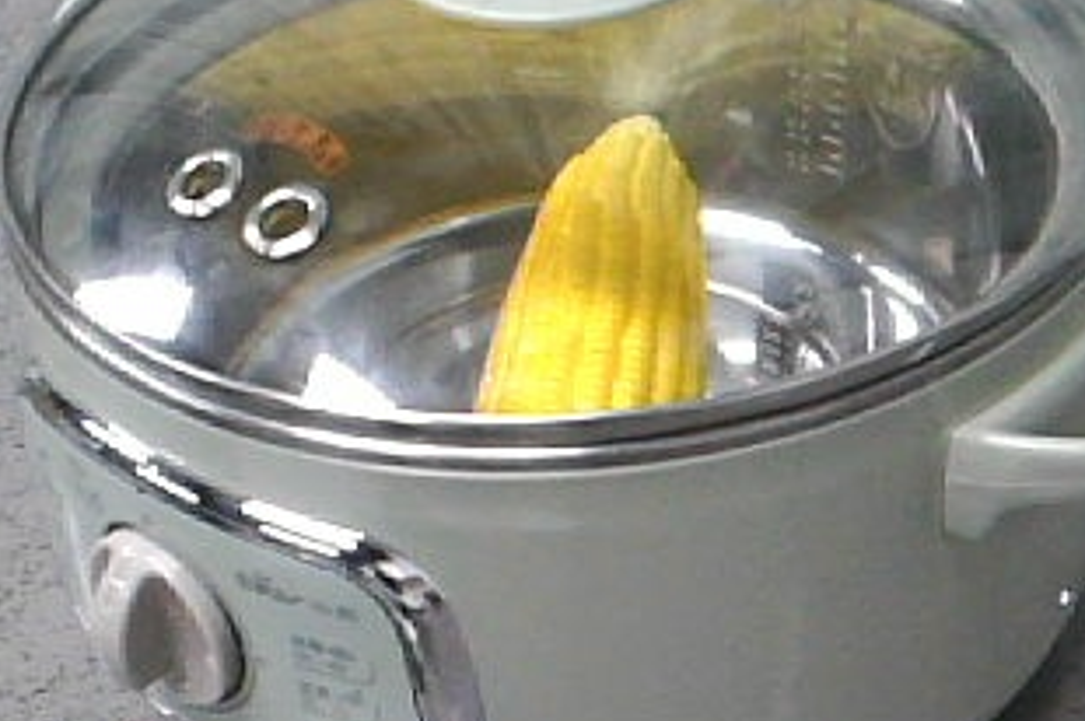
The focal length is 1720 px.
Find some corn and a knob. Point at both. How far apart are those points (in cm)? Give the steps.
Corn: pixel (607, 313), depth ≈ 38.1 cm
Knob: pixel (155, 617), depth ≈ 32.8 cm
Gap in the image plane ≈ 11.1 cm
Depth gap = 38.1 - 32.8 = 5.3 cm
Distance = √(gap in the image plane² + depth gap²) = √(11.1² + 5.3²) = 12.3 cm
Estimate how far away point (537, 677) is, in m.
0.32
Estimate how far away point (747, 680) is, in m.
0.32
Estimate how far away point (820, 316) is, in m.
0.42
